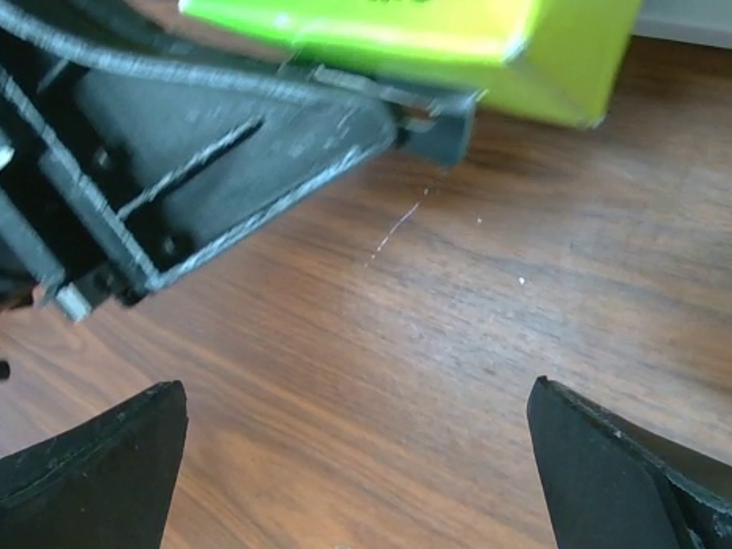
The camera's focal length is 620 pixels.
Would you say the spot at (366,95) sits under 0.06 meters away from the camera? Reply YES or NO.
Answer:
NO
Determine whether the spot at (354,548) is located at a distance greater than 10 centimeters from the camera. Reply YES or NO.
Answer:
YES
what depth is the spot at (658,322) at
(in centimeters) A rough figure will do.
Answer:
20
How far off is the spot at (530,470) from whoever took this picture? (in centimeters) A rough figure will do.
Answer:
23
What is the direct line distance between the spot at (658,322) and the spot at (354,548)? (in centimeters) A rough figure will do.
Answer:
18
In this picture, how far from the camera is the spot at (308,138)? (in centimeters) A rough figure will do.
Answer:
16
